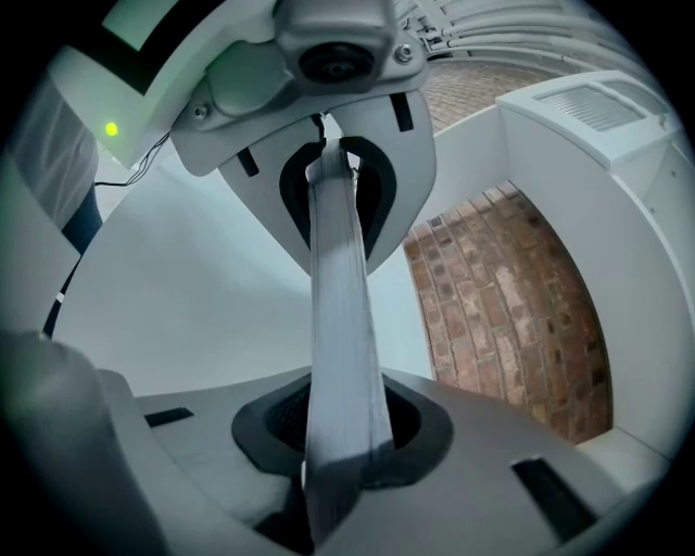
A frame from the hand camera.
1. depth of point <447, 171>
35.0 cm
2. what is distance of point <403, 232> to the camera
7.7 cm
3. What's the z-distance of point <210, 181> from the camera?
17.2 cm
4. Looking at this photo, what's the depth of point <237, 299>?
15.7 cm
